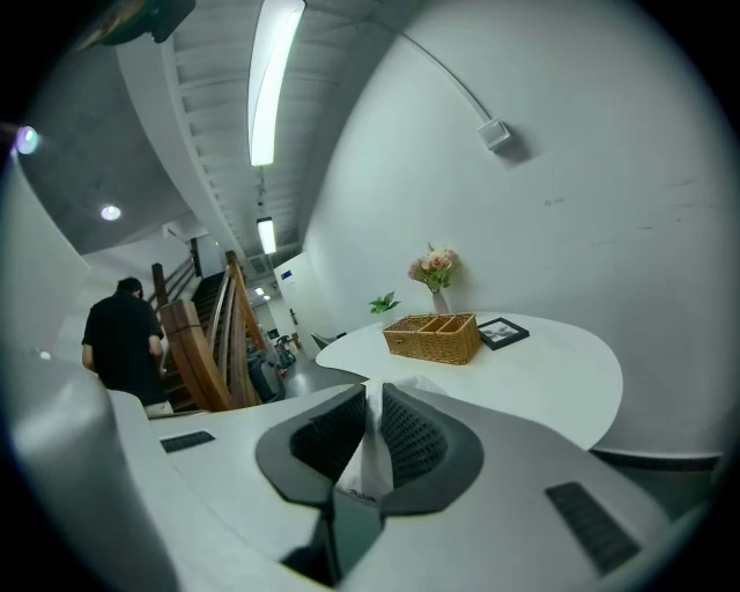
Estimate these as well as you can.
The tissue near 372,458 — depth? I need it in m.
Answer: 0.091 m
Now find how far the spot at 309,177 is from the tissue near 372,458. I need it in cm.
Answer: 249.7 cm
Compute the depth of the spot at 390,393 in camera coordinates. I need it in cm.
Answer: 9.6 cm
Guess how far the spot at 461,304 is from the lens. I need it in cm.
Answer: 78.9 cm
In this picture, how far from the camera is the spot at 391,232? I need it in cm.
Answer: 103.8 cm
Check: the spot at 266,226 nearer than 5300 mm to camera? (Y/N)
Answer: Y
